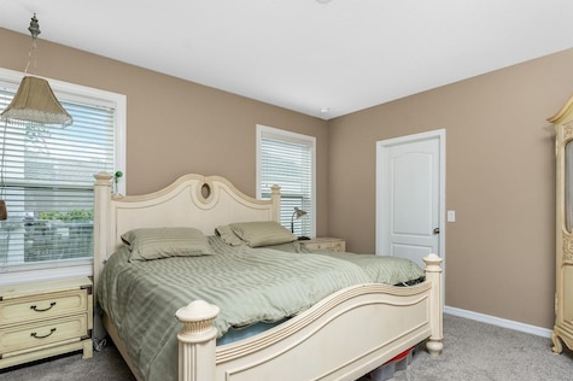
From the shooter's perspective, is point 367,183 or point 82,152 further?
point 367,183

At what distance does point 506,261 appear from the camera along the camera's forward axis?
289 centimetres

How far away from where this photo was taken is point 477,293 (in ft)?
10.1

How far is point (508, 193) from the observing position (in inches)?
114

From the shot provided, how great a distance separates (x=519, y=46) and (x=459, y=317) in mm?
2551

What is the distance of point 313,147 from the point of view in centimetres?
464

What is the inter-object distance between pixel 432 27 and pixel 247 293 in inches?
88.6

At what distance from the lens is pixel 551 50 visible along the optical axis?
8.59 feet

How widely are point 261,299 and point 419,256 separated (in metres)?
2.74

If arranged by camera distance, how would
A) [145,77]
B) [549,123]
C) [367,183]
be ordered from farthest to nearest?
[367,183] → [145,77] → [549,123]

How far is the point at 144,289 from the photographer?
181cm

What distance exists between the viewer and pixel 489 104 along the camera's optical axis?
121 inches

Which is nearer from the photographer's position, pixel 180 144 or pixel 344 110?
pixel 180 144

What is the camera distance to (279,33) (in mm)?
2551

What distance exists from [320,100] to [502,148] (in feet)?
6.79

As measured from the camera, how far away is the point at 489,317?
296cm

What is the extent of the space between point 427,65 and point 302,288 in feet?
8.10

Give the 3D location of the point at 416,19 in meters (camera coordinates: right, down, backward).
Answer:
(0.92, -1.19, -2.29)

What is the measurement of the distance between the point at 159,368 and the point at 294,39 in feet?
7.80

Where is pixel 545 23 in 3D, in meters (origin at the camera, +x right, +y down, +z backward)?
(1.86, -1.19, -2.26)

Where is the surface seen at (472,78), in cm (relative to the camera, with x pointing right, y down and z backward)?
(187, -112, -320)

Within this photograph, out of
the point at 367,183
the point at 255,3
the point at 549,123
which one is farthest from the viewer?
the point at 367,183

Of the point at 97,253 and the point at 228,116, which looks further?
the point at 228,116
